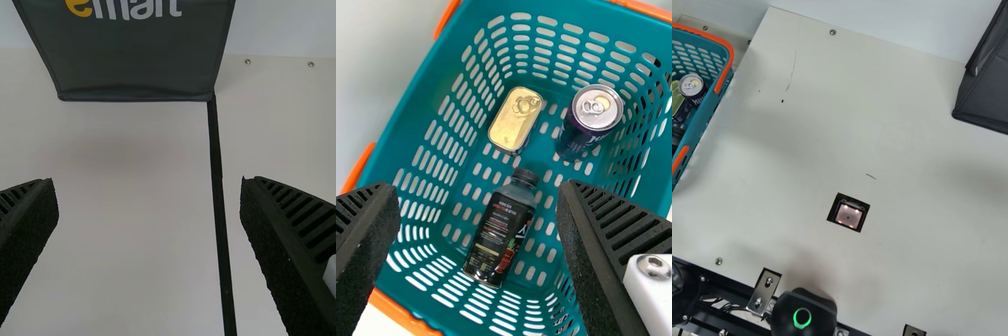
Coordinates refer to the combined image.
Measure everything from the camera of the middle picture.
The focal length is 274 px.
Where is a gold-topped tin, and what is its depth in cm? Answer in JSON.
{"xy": [516, 120], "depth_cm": 41.2}
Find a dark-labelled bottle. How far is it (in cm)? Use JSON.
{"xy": [499, 234], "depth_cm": 35.9}
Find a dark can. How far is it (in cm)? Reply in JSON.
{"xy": [589, 123], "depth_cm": 29.7}
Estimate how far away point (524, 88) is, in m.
0.421
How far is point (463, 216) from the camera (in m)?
0.440
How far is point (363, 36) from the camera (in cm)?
36.4
